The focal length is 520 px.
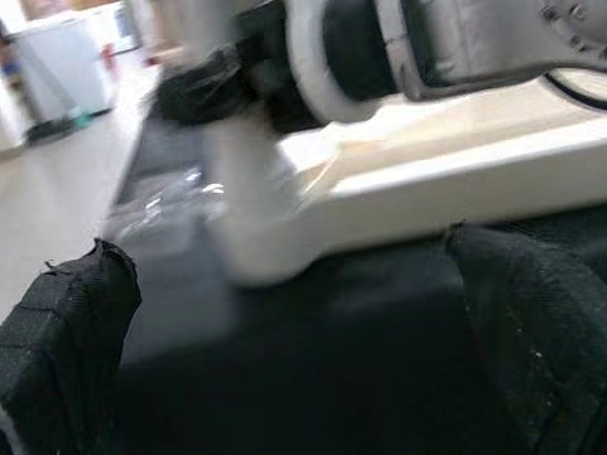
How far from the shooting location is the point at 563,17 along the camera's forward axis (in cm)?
16.2

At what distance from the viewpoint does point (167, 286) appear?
1.000 feet

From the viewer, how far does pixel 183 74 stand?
217 mm

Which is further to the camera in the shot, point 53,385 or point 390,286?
point 390,286

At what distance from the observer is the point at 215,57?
0.216m

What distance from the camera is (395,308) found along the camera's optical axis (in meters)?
0.263

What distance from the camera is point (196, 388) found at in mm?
259

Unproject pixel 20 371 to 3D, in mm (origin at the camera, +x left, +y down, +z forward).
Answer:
(35, 18, 61)

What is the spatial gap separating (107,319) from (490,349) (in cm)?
6.6

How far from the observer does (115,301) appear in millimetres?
91

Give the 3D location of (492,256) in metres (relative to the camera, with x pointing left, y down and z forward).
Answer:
(-0.032, 0.005, 0.091)

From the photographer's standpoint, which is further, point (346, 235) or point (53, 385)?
point (346, 235)

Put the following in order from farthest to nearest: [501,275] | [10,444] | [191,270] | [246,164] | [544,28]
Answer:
[191,270] > [246,164] > [544,28] > [501,275] > [10,444]

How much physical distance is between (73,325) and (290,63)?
160mm

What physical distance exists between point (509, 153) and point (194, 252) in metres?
0.198

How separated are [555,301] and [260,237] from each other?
0.202m

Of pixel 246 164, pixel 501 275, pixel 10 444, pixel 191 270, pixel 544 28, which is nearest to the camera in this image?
pixel 10 444

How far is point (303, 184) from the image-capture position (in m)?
0.281

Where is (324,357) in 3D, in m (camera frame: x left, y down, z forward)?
(-0.010, 0.065, 0.261)

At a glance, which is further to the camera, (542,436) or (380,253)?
(380,253)

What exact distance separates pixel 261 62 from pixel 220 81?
2.0 cm

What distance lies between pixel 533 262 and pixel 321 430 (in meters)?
0.219

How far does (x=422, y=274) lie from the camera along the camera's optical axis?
275mm
